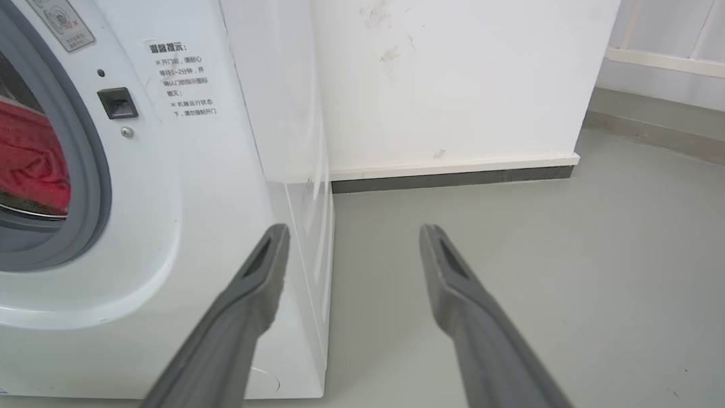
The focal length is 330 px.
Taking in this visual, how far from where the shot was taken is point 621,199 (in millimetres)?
860

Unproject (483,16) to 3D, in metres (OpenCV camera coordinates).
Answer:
(0.256, -0.398, 0.717)

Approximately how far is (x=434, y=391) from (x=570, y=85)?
2.457 ft

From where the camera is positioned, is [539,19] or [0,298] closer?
[0,298]

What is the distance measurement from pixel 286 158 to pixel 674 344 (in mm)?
698

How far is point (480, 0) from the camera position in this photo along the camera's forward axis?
699 millimetres

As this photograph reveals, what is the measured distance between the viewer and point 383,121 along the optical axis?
0.856 meters

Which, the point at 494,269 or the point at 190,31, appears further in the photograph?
the point at 494,269

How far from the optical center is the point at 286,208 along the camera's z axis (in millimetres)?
325

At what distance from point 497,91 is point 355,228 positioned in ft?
1.567

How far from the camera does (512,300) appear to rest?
64.0 cm

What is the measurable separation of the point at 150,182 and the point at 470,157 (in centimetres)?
80.3

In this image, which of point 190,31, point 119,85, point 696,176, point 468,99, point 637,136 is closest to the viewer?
point 190,31

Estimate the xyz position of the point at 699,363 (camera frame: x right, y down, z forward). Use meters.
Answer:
(0.542, 0.257, 0.515)

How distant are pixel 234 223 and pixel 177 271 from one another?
3.64 inches

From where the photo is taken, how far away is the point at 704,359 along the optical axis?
0.519 metres

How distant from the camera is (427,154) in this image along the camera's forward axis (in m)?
0.909

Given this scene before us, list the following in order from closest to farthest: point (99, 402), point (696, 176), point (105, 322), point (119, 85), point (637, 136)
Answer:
point (119, 85), point (105, 322), point (99, 402), point (696, 176), point (637, 136)

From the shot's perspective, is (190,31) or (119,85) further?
(119,85)

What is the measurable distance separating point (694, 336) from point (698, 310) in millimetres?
65

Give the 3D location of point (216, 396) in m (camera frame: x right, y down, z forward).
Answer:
(-0.027, 0.036, 0.058)

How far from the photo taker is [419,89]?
0.808 m

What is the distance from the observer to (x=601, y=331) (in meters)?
0.577
